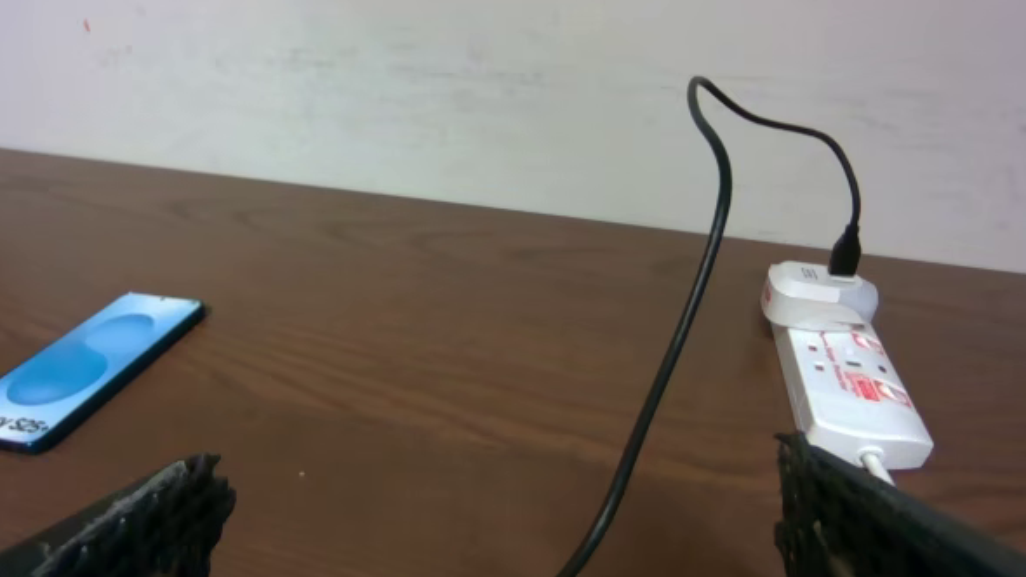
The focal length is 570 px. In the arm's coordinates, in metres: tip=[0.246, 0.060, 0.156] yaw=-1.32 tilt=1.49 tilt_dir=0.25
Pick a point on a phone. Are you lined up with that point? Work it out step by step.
Phone: pixel (39, 400)
Spot straight below the gripper: below the image
Offset right in the image ≈ -0.275 m
Offset up in the image ≈ 0.197 m
Image right, in the arm's axes = (cos(yaw), sin(yaw)) = (cos(-1.32), sin(-1.32)) = (0.248, -0.969)
Image up, in the arm's axes = (-sin(yaw), cos(yaw)) = (0.969, 0.248)
Move = offset right × image right + offset up × image up = -0.275 × (0.248, -0.969) + 0.197 × (0.969, 0.248) = (0.123, 0.315) m
Target = tip + move = (0.246, 0.060) + (0.123, 0.315) = (0.369, 0.375) m
Length of the move = √(0.123² + 0.315²) = 0.338 m
Lined up (within 0.02 m)? 0.338 ≥ 0.02, so no
